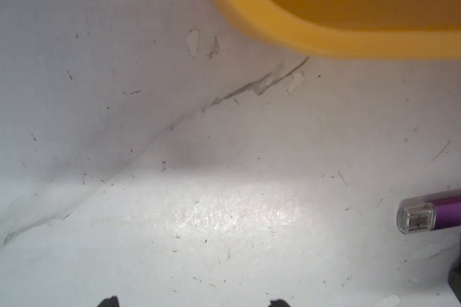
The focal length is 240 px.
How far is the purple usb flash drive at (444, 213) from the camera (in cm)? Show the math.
Real size: about 1.7 cm
Opposite edges: (442, 198), (447, 227)
Size in pixels = sqrt((447 - 442)^2 + (227 - 198)^2) = 29 px
Distance from the camera = focal length * real size / size in pixels = 240 * 1.7 / 29 = 14.1 cm
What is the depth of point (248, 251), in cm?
15.6
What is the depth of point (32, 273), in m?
0.161
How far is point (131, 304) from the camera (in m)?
0.170
